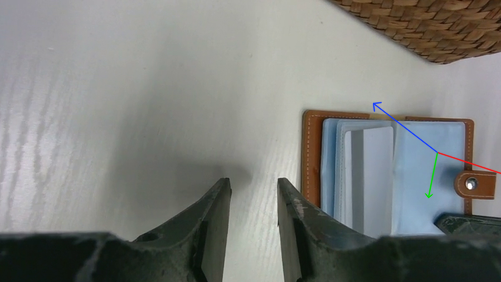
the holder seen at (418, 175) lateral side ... right
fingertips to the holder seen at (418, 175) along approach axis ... 38 millimetres
